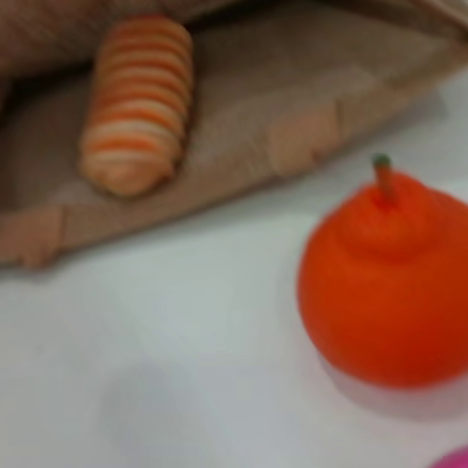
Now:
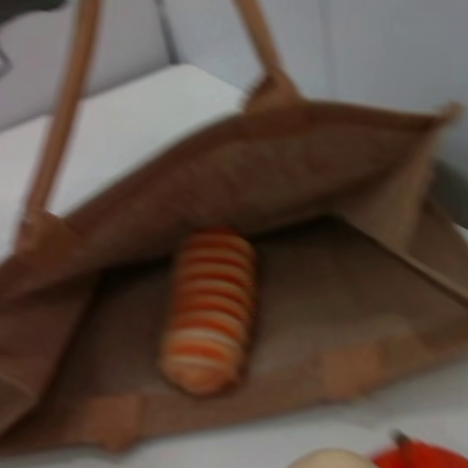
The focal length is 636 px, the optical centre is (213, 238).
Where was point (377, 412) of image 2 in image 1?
[335, 186]
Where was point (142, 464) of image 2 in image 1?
[72, 277]
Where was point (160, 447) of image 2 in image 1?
[91, 257]
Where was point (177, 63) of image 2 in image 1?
out of view
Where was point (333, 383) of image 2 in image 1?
[282, 157]
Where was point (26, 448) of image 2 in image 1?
out of view
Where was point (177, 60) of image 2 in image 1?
out of view
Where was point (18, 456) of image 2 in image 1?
out of view
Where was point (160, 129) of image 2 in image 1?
out of view
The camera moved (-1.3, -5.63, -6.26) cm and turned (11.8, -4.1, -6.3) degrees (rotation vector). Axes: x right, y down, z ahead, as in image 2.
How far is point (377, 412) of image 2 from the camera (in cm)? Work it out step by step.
Same point in image 1: (335, 186)
Lens distortion: small
Without the rotation = (335, 186) rotated by (-11.8, 4.1, 6.3) degrees = (382, 334)
Disparity in y = 334 - 412 = -78 px
Pixels from centre = 334 - 238 = 96 px
Depth = (focal length × move down - pixels from centre × move ahead) / disparity = (636 × (-5.63) - 96 × (-6.26)) / (-78) = (-3580.68 - (-600.96)) / (-78) = -2979.72 / (-78) = 38.2 cm
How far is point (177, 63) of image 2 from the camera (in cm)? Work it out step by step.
Same point in image 1: out of view, so can't triangulate
Depth ≈ 98.2 cm
